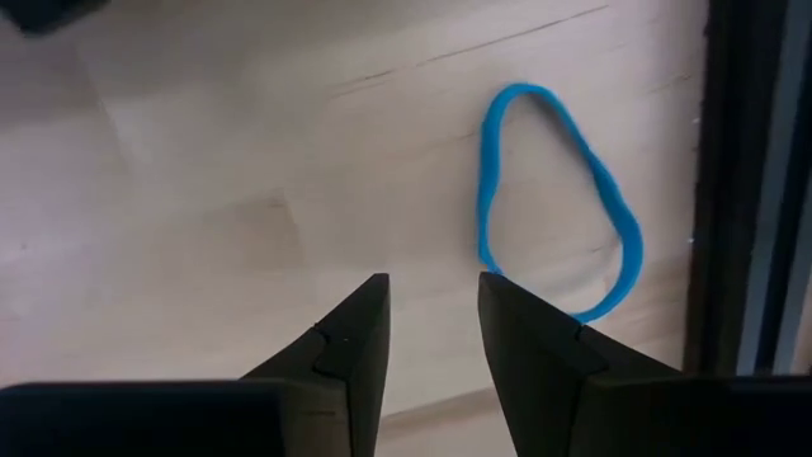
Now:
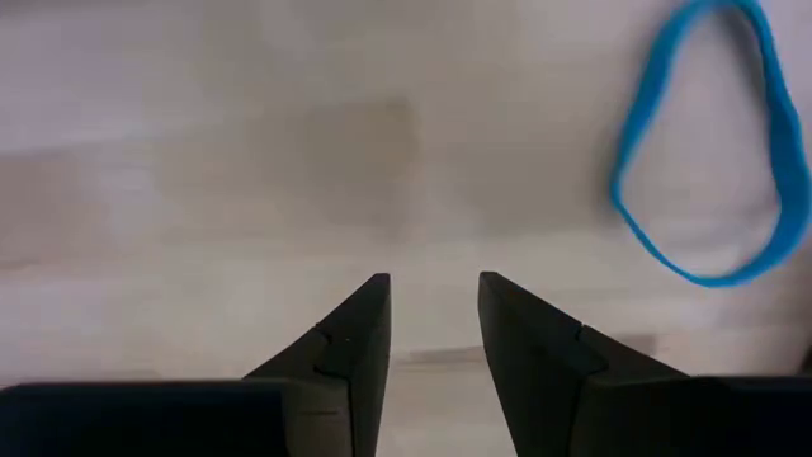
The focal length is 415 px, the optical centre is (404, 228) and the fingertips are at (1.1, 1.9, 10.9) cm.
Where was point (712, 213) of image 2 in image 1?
[569, 257]
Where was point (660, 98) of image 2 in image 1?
[498, 161]
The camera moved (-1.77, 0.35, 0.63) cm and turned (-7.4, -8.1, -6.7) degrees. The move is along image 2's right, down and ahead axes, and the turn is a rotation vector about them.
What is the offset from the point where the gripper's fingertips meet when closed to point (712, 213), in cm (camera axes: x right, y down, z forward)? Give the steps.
Match in image 1: (569, 257)
Lens distortion: small
Without the rotation = (569, 257) rotated by (7.4, 8.1, 6.7) degrees = (639, 227)
Disparity in x = 639 - 712 = -73 px
Pixels from centre = 639 - 404 = 235 px
Depth = (focal length * move right - pixels from centre * move ahead) / disparity = (415 * (-1.77) - 235 * 0.63) / (-73) = (-734.55 - 148.05) / (-73) = -882.6 / (-73) = 12.1 cm
Right of the camera = (x - centre x) * depth / focal length = (712 - 404) * 12.1 / 415 = 9.0 cm
Down from the camera = (y - centre y) * depth / focal length = (213 - 228) * 12.1 / 415 = -0.4 cm
Offset = (right, down, depth) - fingertips = (9.0, -0.4, 12.1) - (1.1, 1.9, 10.9) = (7.9, -2.3, 1.2) cm
Would closing now pinch that exact spot? no
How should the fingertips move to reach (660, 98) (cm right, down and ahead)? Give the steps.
Match in image 1: (498, 161)
Lens distortion: small
Without the rotation = (498, 161) rotated by (7.4, 8.1, 6.7) degrees = (577, 116)
Disparity in x = 577 - 660 = -83 px
Pixels from centre = 577 - 404 = 173 px
Depth = (focal length * move right - pixels from centre * move ahead) / disparity = (415 * (-1.77) - 173 * 0.63) / (-83) = (-734.55 - 108.99) / (-83) = -843.54 / (-83) = 10.2 cm
Right of the camera = (x - centre x) * depth / focal length = (660 - 404) * 10.2 / 415 = 6.3 cm
Down from the camera = (y - centre y) * depth / focal length = (98 - 228) * 10.2 / 415 = -3.2 cm
Offset = (right, down, depth) - fingertips = (6.3, -3.2, 10.2) - (1.1, 1.9, 10.9) = (5.2, -5.1, -0.7) cm
Would closing now pinch that exact spot? no
